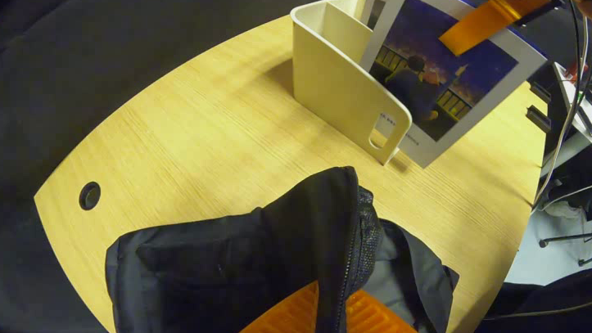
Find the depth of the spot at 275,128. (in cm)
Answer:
42.5 cm.
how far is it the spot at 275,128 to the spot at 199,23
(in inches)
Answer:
12.4 in.
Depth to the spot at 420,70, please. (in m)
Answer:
0.228 m.
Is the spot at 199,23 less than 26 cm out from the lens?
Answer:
No.
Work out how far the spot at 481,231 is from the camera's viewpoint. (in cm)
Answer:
33.1 cm.
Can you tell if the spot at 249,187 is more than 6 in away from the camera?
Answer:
Yes.
